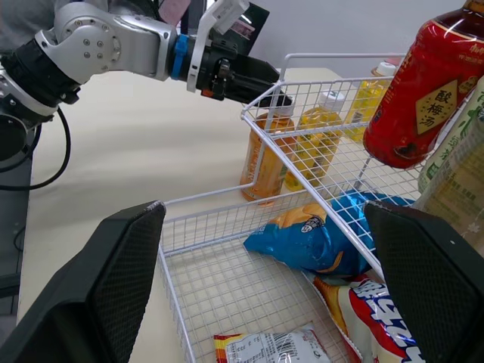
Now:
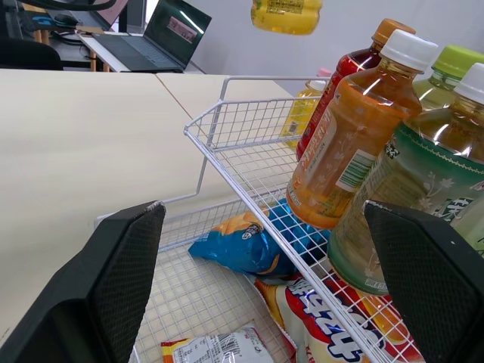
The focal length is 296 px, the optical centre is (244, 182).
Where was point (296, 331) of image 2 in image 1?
[361, 339]
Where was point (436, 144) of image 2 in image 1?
out of view
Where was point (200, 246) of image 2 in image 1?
[256, 239]
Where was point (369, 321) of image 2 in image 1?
hidden
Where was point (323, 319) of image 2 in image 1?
[395, 328]
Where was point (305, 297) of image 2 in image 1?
[372, 301]
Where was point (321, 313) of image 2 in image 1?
[392, 321]
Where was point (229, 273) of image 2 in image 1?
[286, 269]
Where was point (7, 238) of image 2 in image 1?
[77, 222]
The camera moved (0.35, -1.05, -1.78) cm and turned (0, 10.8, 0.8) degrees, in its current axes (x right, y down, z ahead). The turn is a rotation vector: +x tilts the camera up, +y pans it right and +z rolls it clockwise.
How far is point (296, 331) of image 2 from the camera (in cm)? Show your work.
Same point in image 1: (361, 339)
Lens distortion: small
With the camera's turn undone = (361, 339) rotated by (0, -10.8, -0.8) degrees = (302, 329)
Parallax in x = 302 - 296 = 6 px, too small to triangulate
Depth by eye ≈ 27.3 cm
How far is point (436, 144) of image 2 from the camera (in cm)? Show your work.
Same point in image 1: out of view, so can't triangulate
Depth by eye ≈ 14.4 cm
